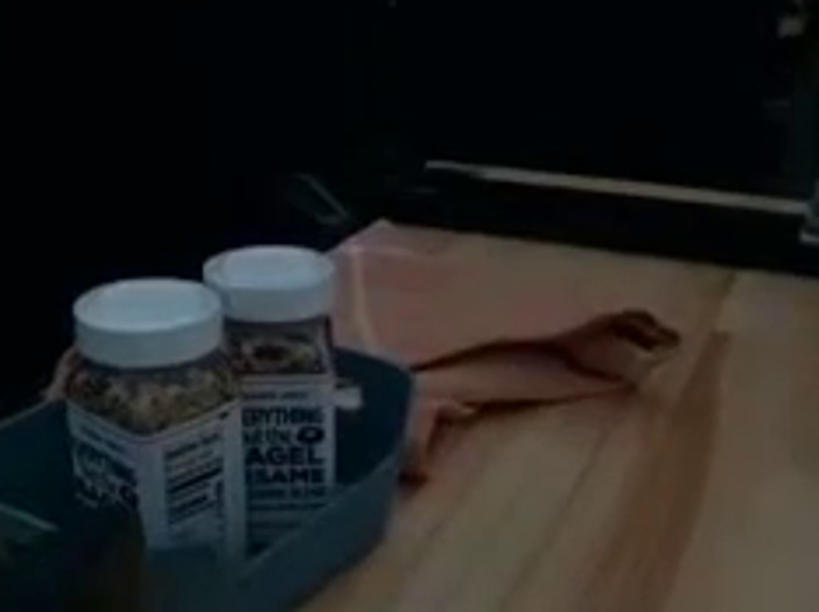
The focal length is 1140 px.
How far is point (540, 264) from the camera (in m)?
0.747
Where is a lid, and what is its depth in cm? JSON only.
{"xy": [145, 319], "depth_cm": 33.9}
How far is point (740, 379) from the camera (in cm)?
57.1
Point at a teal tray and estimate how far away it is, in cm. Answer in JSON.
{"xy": [215, 603], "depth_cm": 34.5}
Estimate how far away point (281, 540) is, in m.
0.364
